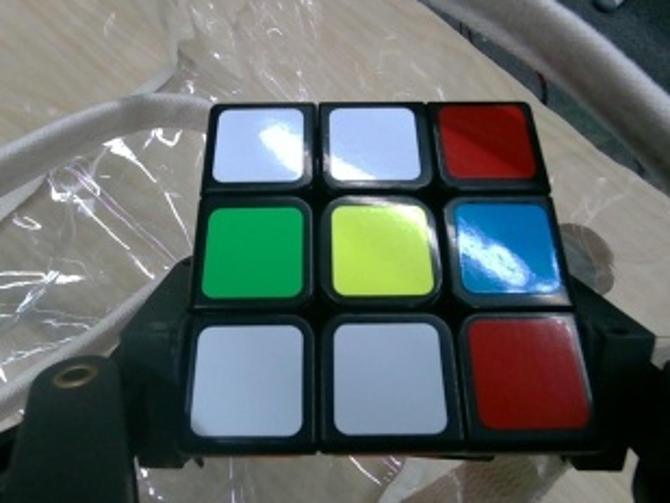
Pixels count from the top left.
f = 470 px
Let me check the distance from pixel (313, 165) to the scrambled puzzle cube located at (382, 267). Use a full sentence.
=> The distance of pixel (313, 165) from the scrambled puzzle cube located at (382, 267) is about 0.02 m.
How far is the scrambled puzzle cube located at (382, 267) from where the picture was taken? Use a full sentence.
=> The distance from the camera to the scrambled puzzle cube located at (382, 267) comes out to 0.08 m.
Which has the larger depth value, pixel (211, 473) or pixel (298, 61)? Use a full sentence.
=> Depth comparison of pixel (211, 473) and pixel (298, 61): the farther is pixel (298, 61).
Judging from the image, how far is pixel (70, 311) from pixel (289, 131)? Use a full sentence.
=> A straight line from pixel (70, 311) to pixel (289, 131) would be 0.19 m long.
Of pixel (289, 131) and pixel (70, 311), which sits deeper in the scene? Use a full sentence.
=> Depth comparison of pixel (289, 131) and pixel (70, 311): the farther is pixel (70, 311).
depth of pixel (382, 168)
Use a full sentence.
=> Pixel (382, 168) sits 0.08 m from the camera.
Checking: how far is pixel (313, 165) from my camera right now? Use a full sentence.
=> The camera is separated from pixel (313, 165) by 0.08 m.
what is distance of pixel (562, 148) to the camera
Use a full sentence.
=> The distance from the camera to pixel (562, 148) is 0.32 m.
